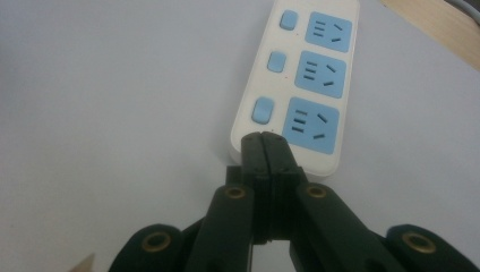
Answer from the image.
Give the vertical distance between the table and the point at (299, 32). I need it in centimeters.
3.0 centimetres.
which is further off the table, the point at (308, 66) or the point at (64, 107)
The point at (308, 66).
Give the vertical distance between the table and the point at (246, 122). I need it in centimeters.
3.0 centimetres.
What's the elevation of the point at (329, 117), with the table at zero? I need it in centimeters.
3.1 centimetres.
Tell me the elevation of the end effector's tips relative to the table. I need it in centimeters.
7.0 centimetres.
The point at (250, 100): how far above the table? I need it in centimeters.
2.9 centimetres.
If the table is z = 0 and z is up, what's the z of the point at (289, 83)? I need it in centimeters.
3.0 centimetres.
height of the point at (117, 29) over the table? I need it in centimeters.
0.0 centimetres.
